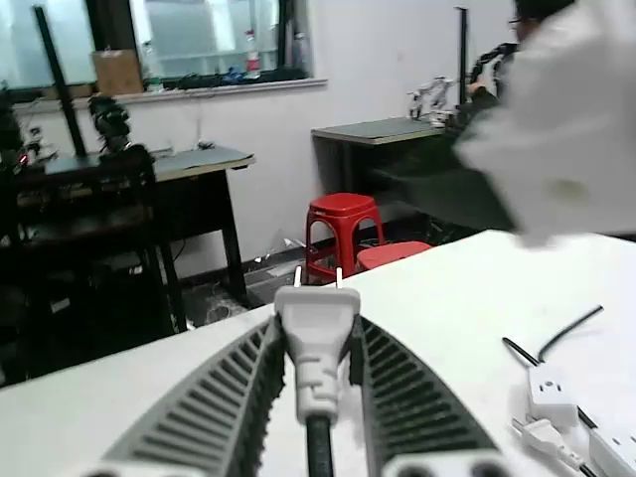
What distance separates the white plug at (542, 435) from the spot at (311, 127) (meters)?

Best guess: 2.227 meters.

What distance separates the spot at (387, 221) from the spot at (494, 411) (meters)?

Best guess: 2.435 meters.

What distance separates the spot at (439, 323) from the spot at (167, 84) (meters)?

Best guess: 1.925 meters.

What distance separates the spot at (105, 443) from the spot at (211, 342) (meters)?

Best guess: 0.148 meters.

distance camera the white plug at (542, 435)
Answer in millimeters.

Roughly 312 millimeters.

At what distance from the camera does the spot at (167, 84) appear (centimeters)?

I'd estimate 203.6 centimeters.

